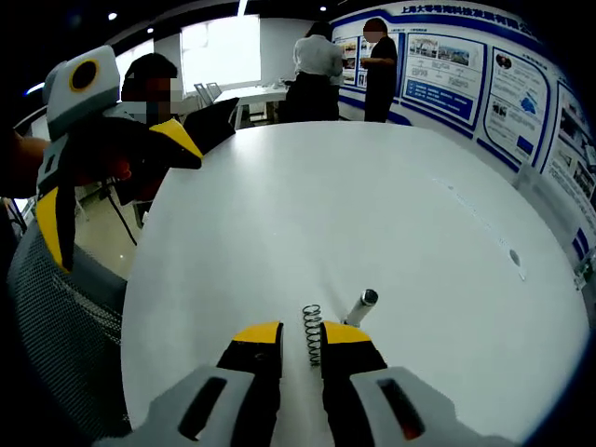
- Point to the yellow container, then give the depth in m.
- Not visible
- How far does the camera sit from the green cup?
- Not visible
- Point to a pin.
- (362, 303)
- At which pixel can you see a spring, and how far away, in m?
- (311, 322), 0.157 m
